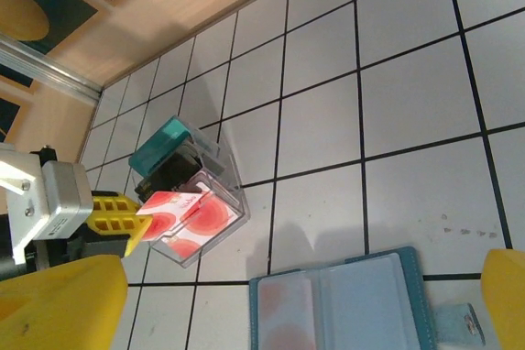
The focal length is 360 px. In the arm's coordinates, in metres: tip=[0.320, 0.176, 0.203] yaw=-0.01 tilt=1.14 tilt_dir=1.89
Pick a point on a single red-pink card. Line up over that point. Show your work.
Single red-pink card: at (175, 207)
Where the gripper would land: (480, 327)
Offset right in the picture ≈ -0.232 m
Offset up in the picture ≈ 0.114 m
Picture right, in the arm's axes = (cos(yaw), sin(yaw)) = (cos(-0.01), sin(-0.01)) = (1.000, -0.010)
Picture up, in the arm's axes = (-sin(yaw), cos(yaw)) = (0.010, 1.000)
Move = offset right · picture right + offset up · picture up = -0.232 · (1.000, -0.010) + 0.114 · (0.010, 1.000) = (-0.231, 0.116) m
Goal = tip + move = (0.320, 0.176) + (-0.231, 0.116) = (0.089, 0.292) m
Distance to move = √((-0.231)² + 0.116²) = 0.258 m
Lined up already (within 0.02 m)? 0.258 ≥ 0.02, so no
